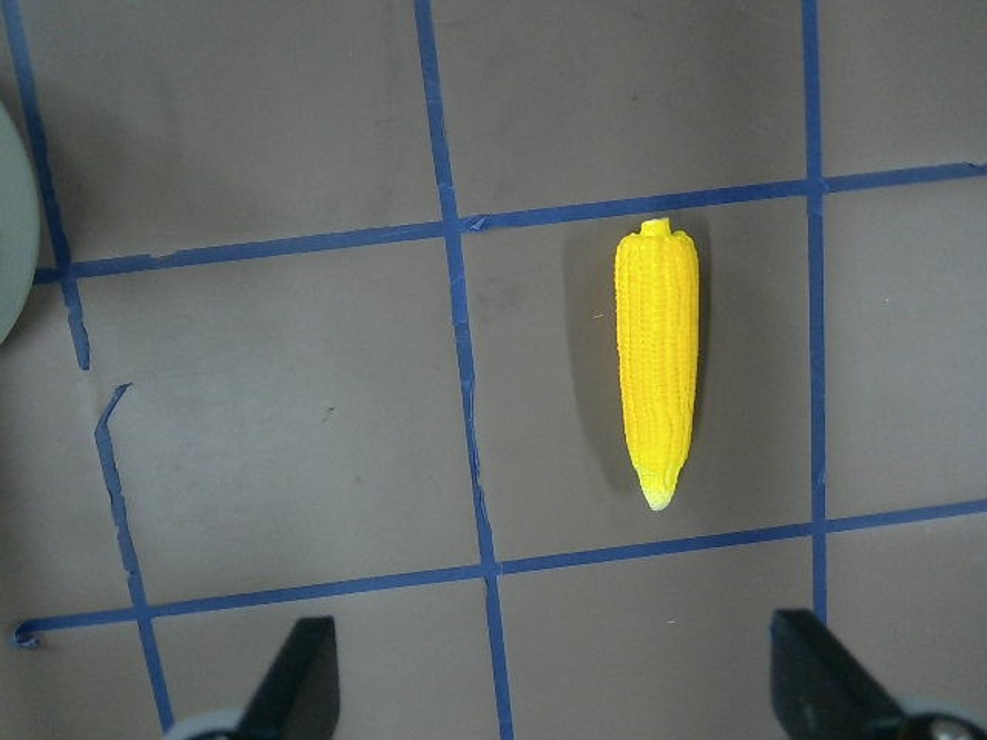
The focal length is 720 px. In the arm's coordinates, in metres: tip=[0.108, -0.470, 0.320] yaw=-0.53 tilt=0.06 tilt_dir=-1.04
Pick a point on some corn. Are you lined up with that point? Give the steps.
Corn: pixel (656, 265)
Where the gripper would land: (492, 395)
Offset right in the image ~ 0.096 m
Offset up in the image ~ 0.083 m
Image right, in the arm's axes = (cos(yaw), sin(yaw)) = (cos(-0.53), sin(-0.53)) = (0.863, -0.506)
Image up, in the arm's axes = (-sin(yaw), cos(yaw)) = (0.506, 0.863)
Move = offset right * image right + offset up * image up = 0.096 * (0.863, -0.506) + 0.083 * (0.506, 0.863) = (0.125, 0.023) m
New position = tip + move = (0.108, -0.470) + (0.125, 0.023) = (0.233, -0.447) m
Length of the move = sqrt(0.125**2 + 0.023**2) = 0.127 m
Lined up (within 0.02 m)? 0.127 >= 0.02, so no
